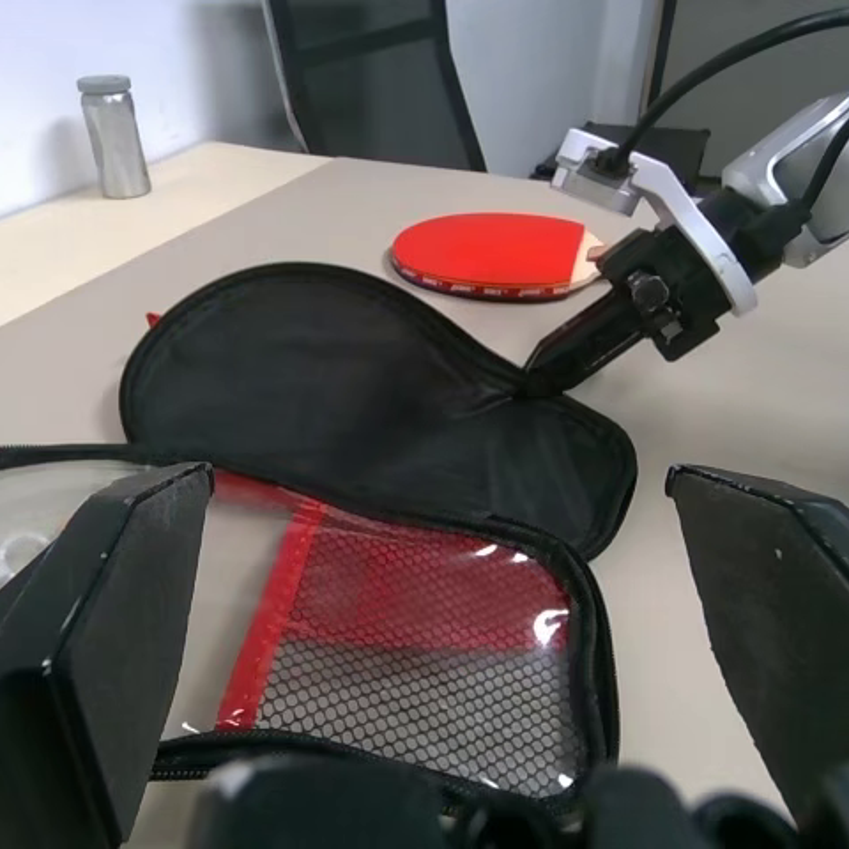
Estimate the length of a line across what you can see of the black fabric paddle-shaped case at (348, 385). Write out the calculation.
Real span ≈ 26.5 cm
Opposite edges: (152, 330), (634, 467)
Span in the image = √((634 − 152)² + (467 − 330)²) = 501 px
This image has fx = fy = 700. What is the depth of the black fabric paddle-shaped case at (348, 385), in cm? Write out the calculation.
Depth = focal length × real span ÷ span in the image = 700 × 26.5 ÷ 501 = 37.0 cm
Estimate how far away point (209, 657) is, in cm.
23.8
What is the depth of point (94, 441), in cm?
34.5
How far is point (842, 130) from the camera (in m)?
0.269
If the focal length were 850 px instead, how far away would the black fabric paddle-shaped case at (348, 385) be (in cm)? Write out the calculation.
Depth = focal length × real span ÷ span in the image = 850 × 26.5 ÷ 501 = 45.0 cm
